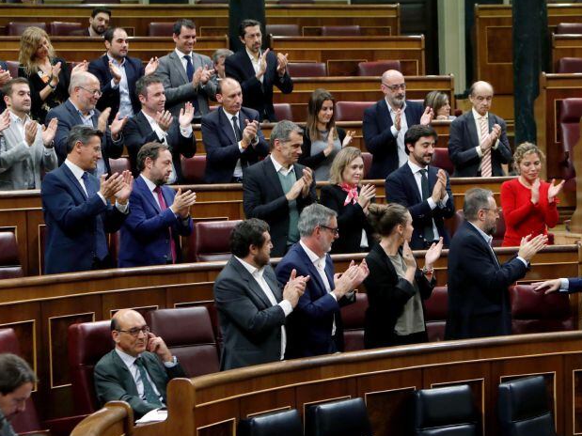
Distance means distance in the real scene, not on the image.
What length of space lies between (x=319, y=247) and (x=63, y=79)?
3.72m

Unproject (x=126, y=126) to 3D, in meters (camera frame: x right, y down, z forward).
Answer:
(-0.72, -0.40, 10.32)

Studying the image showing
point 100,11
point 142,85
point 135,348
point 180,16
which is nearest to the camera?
point 135,348

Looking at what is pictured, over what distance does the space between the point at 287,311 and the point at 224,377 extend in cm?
73

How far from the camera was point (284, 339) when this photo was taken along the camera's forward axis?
768 cm

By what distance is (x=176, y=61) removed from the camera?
12212mm

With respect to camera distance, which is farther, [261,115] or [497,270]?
[261,115]

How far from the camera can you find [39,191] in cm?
979

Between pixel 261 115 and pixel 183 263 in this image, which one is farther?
pixel 261 115

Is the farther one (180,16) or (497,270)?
(180,16)

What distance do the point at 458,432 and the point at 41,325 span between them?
1.58 metres

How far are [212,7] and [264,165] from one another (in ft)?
29.9

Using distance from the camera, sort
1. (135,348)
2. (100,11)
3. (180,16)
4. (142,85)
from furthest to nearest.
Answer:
(180,16) → (100,11) → (142,85) → (135,348)

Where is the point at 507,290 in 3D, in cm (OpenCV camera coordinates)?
(79, 27, 861)

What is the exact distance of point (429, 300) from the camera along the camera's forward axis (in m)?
9.23

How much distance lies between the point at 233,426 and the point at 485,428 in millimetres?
1420

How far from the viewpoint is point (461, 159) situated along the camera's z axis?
38.3ft

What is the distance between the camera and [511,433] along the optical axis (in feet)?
25.7

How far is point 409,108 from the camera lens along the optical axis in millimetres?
11457

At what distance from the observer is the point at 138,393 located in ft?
23.7

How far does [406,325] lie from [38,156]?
2.31m

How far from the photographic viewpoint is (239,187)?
34.4 ft

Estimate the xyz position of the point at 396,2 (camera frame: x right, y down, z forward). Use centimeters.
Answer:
(95, -195, 2137)
